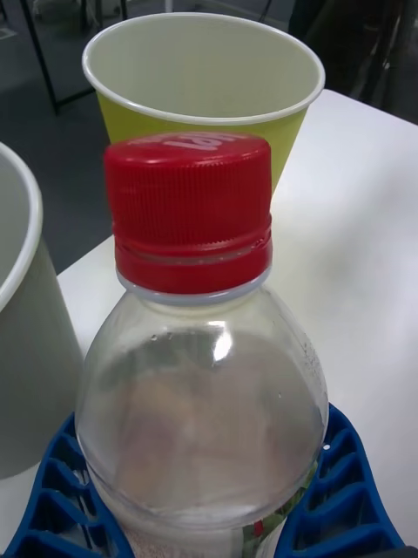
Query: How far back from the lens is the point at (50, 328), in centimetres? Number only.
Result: 21.6
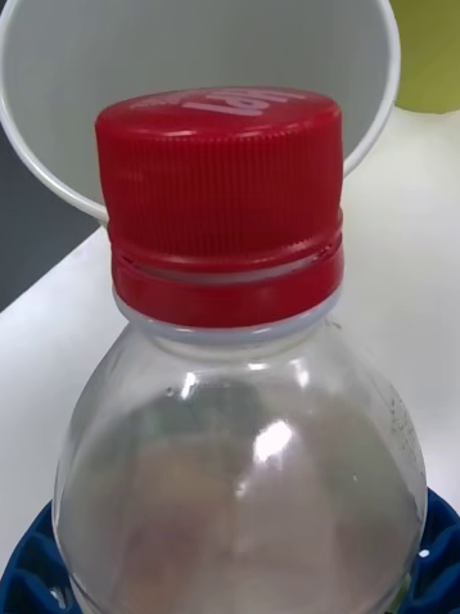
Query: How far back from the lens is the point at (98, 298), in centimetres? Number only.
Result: 46.3
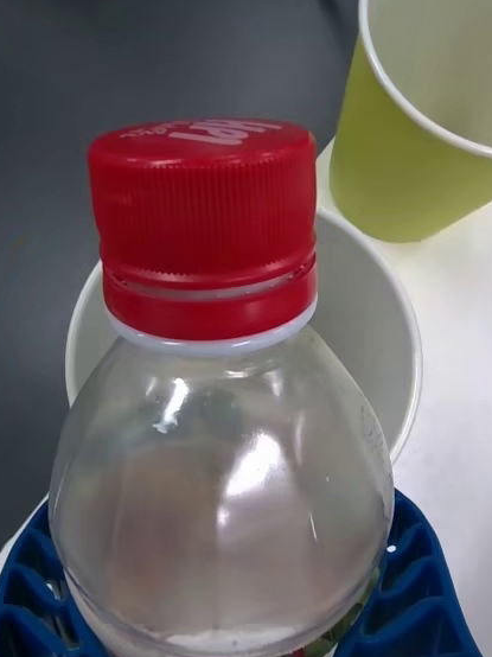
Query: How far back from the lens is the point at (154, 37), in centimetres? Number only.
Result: 138.1
